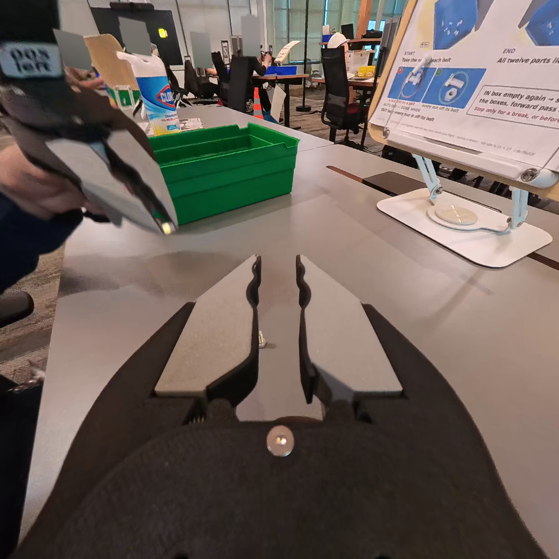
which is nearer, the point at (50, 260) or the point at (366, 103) the point at (50, 260)
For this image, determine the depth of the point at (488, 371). 22 cm
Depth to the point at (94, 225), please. 43 cm
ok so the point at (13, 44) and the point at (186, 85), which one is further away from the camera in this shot the point at (186, 85)
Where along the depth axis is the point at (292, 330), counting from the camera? 25 cm
